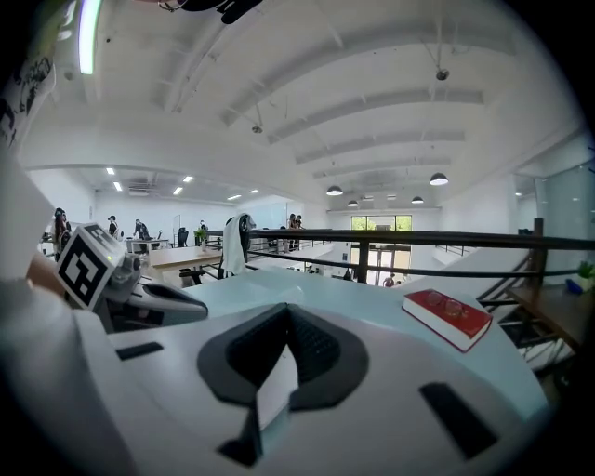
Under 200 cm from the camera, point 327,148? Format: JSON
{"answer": false}
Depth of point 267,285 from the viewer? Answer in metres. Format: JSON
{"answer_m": 0.695}
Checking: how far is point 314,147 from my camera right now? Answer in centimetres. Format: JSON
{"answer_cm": 404.4}
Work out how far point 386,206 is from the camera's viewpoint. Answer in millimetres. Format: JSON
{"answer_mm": 5295}
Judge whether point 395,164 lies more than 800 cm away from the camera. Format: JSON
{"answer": false}
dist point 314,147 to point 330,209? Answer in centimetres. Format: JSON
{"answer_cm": 299.3}
